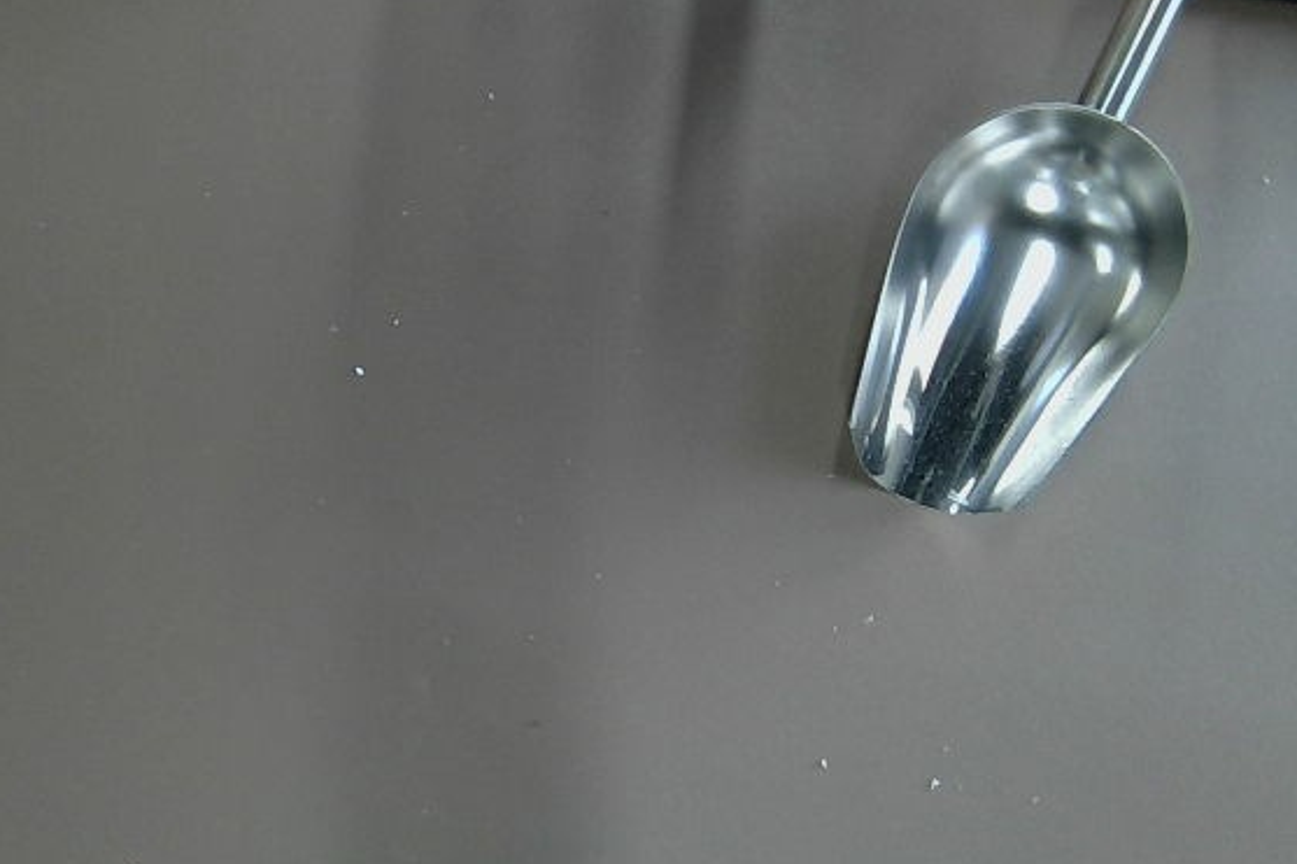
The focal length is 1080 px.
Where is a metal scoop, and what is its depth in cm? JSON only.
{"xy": [1037, 264], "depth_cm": 37.9}
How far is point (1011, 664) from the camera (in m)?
0.398
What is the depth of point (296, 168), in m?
0.418
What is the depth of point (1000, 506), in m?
0.390
